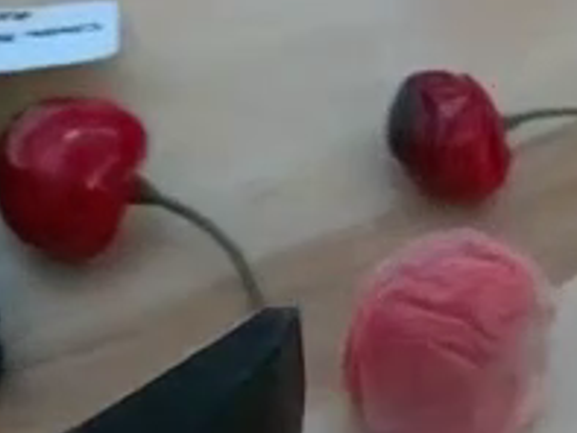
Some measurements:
3D dist point (253, 177) to point (396, 124)	2.7 cm
point (71, 393) ↔ point (522, 282) distance	6.5 cm
line length point (183, 270) to point (499, 59)	7.6 cm
depth to point (396, 124)	15.6 cm
point (522, 282) range from camera	12.2 cm
